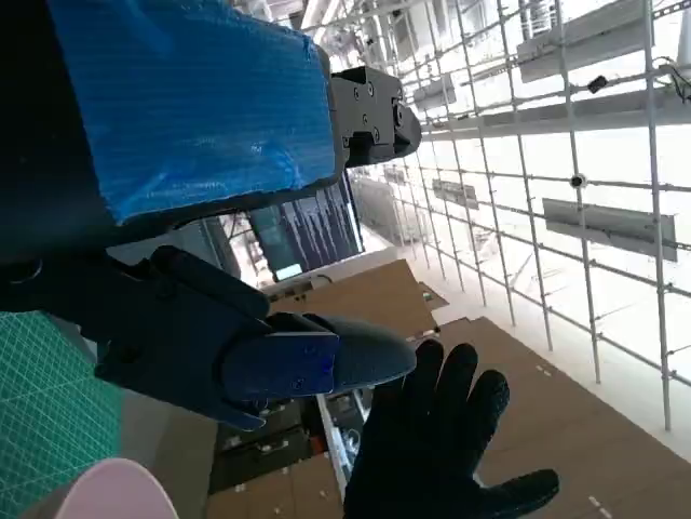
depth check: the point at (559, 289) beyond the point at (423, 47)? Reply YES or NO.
NO
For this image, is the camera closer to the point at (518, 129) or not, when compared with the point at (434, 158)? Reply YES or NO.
YES
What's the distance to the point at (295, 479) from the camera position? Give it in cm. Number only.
240
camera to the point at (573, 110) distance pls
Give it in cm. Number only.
260
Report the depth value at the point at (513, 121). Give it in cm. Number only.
319
